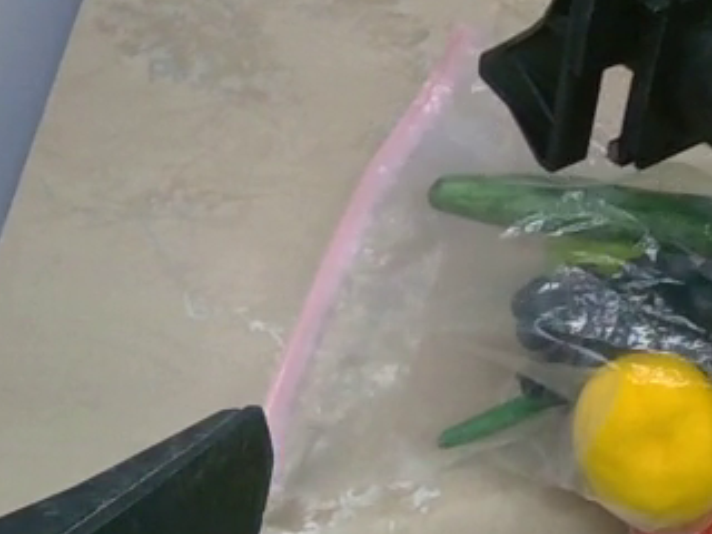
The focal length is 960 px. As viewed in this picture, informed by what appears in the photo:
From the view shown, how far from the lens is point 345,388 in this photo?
20.29 inches

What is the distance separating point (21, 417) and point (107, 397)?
40 mm

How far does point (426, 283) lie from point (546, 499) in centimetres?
13.6

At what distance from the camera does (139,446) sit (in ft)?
1.670

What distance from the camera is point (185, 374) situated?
52.5cm

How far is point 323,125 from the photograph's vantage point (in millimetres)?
592

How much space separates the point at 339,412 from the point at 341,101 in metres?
0.197

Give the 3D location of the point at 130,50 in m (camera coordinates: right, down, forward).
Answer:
(-0.130, -0.131, 0.623)

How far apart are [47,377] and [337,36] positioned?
26.2 cm

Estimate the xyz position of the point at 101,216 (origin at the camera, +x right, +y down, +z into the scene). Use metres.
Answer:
(-0.134, -0.027, 0.571)

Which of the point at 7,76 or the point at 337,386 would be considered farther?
the point at 7,76

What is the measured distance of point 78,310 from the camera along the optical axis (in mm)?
545

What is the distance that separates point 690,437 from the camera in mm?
380

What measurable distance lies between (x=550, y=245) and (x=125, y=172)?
0.259 m

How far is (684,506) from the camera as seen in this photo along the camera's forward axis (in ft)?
1.251

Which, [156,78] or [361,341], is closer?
[361,341]

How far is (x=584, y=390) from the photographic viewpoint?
406 millimetres

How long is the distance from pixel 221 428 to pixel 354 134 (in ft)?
1.518

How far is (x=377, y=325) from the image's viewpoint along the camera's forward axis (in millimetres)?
530

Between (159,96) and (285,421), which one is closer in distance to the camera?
(285,421)

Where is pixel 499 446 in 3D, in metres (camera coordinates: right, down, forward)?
(0.074, 0.092, 0.490)
